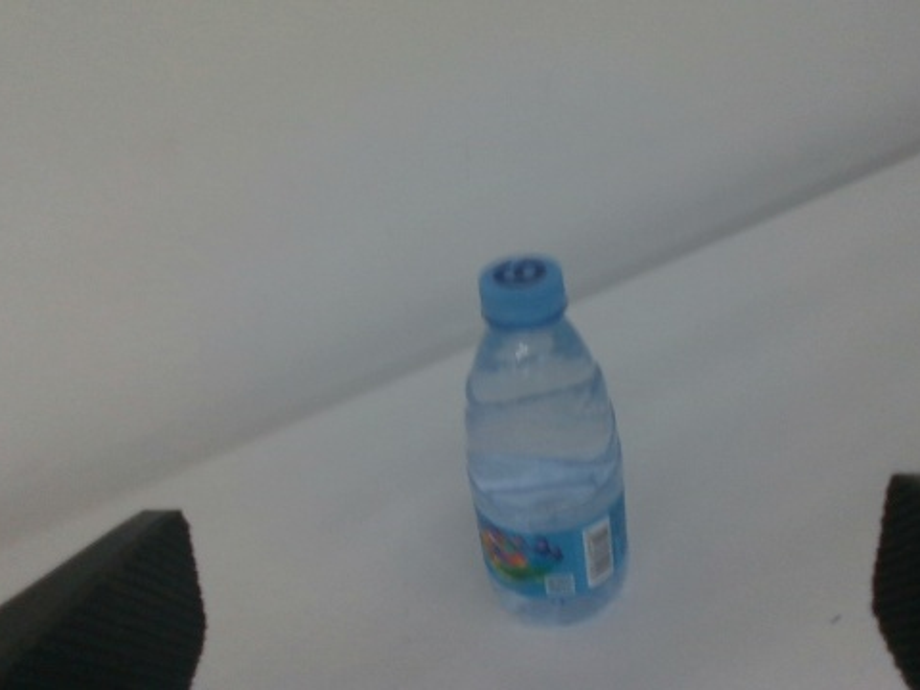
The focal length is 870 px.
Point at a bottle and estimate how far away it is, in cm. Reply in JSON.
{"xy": [545, 451], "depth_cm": 33.2}
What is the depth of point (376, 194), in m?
0.561
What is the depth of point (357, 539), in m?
0.459
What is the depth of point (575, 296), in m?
0.679
